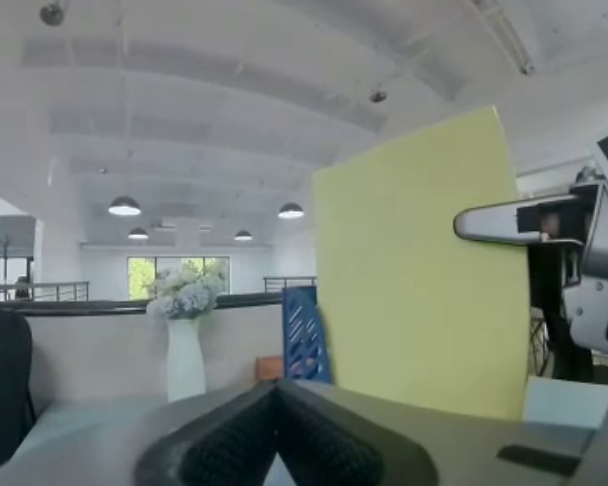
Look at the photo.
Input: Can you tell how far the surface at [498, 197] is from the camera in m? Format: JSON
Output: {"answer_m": 0.18}
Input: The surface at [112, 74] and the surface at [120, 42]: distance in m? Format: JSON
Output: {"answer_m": 0.50}
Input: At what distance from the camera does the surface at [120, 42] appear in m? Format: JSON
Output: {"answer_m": 1.97}
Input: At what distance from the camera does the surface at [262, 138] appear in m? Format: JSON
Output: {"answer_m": 4.28}
